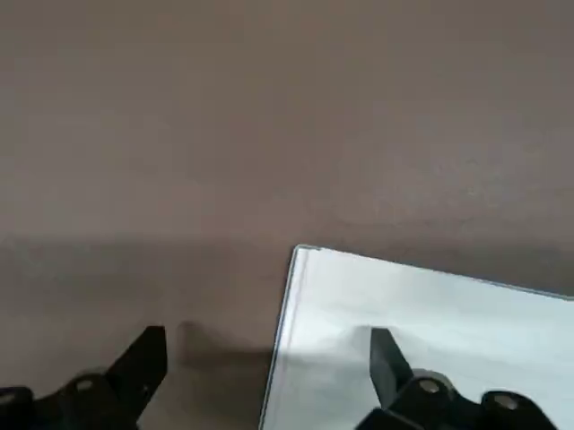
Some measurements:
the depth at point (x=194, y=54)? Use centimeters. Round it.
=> 16 cm.
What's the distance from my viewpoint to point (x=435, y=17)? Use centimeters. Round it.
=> 16 cm.
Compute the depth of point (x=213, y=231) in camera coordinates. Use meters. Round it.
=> 0.16 m.
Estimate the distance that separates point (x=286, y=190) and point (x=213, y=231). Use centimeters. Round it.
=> 4 cm.
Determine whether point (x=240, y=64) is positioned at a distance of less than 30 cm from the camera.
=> Yes.
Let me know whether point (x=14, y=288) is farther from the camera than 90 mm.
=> Yes.
